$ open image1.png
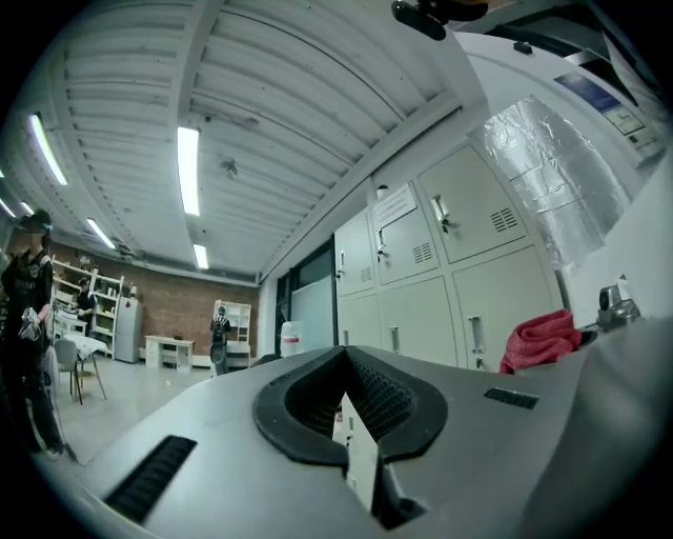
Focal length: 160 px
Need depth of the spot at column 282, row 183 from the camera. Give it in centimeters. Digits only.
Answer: 180.3
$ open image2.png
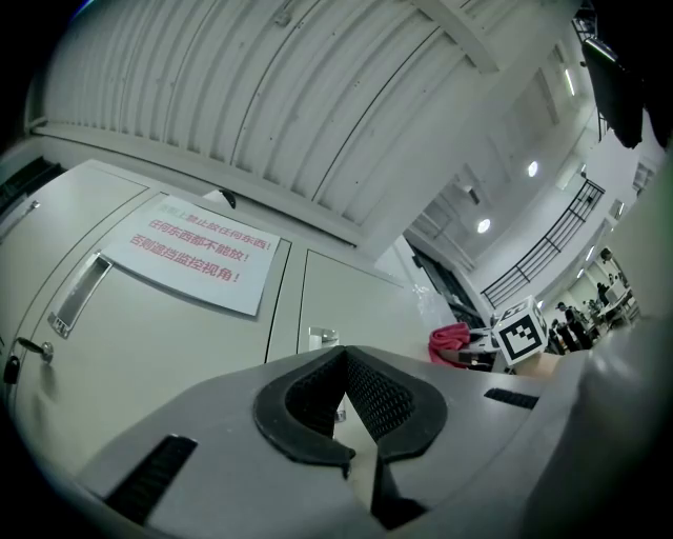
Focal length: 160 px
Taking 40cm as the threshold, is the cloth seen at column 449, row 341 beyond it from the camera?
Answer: No
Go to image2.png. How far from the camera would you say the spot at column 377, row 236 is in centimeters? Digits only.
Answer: 123.8
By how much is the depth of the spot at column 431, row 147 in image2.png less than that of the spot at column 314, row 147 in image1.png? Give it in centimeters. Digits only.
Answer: 56.3
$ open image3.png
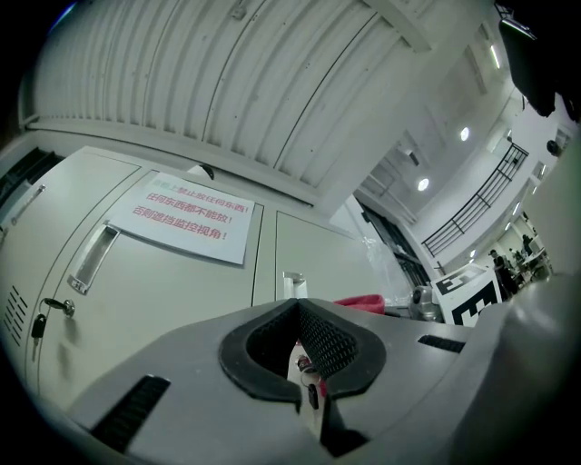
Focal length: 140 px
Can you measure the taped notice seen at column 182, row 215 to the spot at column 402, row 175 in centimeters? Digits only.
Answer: 487.3
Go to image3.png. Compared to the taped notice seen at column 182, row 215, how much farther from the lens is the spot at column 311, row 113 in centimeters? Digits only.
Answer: 74.0
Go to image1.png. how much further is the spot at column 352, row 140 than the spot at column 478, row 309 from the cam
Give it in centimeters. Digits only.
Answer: 97.5
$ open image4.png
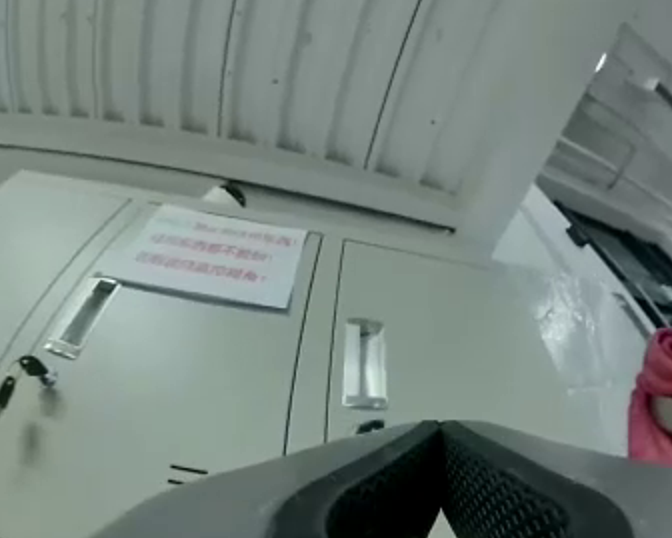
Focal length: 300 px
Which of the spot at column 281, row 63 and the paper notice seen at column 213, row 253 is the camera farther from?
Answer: spot at column 281, row 63
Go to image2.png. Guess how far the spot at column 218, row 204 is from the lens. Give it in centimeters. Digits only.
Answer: 22.9
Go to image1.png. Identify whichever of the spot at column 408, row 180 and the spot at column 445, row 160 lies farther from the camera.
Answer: spot at column 408, row 180
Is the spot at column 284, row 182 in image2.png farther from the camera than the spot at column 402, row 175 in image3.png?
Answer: No
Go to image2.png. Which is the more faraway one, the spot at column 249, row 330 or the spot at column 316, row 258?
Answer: spot at column 316, row 258
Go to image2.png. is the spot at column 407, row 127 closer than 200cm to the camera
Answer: Yes
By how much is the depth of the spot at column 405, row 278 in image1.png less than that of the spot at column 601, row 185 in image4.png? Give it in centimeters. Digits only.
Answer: 226.5
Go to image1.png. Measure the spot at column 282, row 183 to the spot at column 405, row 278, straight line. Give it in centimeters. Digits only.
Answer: 192.1
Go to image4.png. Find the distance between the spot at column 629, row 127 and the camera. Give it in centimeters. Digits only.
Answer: 241.8
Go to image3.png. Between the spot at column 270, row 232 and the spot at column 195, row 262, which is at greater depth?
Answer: spot at column 270, row 232
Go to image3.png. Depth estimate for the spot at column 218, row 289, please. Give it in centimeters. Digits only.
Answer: 14.7
